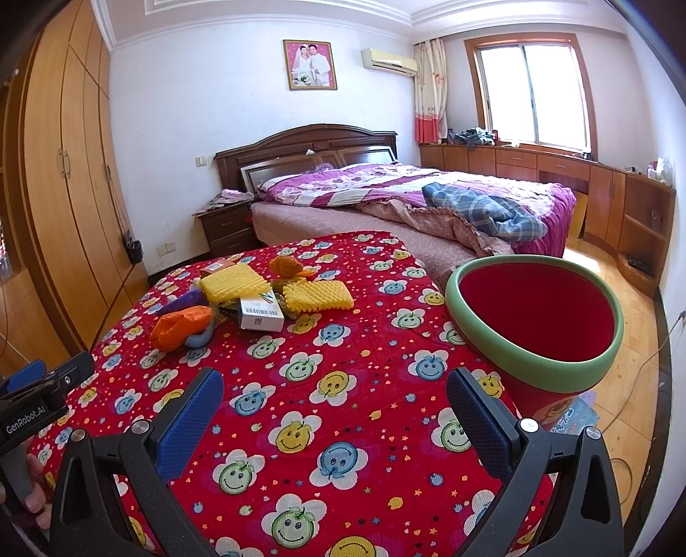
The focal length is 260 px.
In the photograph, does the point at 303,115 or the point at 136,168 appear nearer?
the point at 136,168

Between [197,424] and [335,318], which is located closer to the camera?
[197,424]

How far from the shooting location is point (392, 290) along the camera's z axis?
34.4cm

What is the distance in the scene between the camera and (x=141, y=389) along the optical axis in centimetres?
22.4

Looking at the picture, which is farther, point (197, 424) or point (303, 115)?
point (303, 115)

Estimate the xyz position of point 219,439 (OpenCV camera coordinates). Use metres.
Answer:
(-0.095, 0.118, 0.175)

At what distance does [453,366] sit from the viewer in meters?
0.21

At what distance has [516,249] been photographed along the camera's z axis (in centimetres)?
63.0

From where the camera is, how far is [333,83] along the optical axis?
2.21 metres

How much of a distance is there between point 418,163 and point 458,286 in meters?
3.55

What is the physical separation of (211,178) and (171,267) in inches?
34.72

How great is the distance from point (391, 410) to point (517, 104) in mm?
3678

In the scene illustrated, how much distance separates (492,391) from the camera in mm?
180

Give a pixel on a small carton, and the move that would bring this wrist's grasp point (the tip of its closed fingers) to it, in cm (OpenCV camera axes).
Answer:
[262,315], offset (-8.4, -1.2, 15.5)

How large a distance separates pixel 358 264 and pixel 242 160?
2186mm

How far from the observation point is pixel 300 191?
5.953 ft

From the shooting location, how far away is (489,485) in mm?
114

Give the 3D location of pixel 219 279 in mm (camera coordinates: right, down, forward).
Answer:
(-150, -17, 316)
